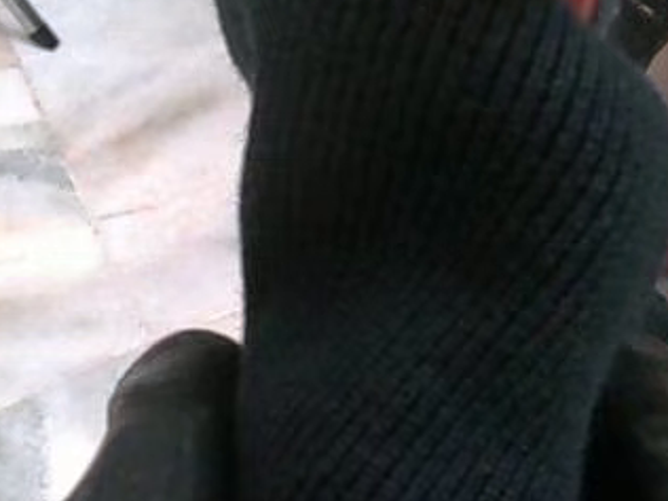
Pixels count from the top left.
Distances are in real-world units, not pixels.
The Euclidean distance from the spot at pixel 370,440 to the spot at pixel 142,89 measures 1146 millimeters.
By my estimate, the spot at pixel 301,223 is 67 millimeters from the camera.
Measured from the camera, the spot at pixel 370,146 is 63 millimeters away.
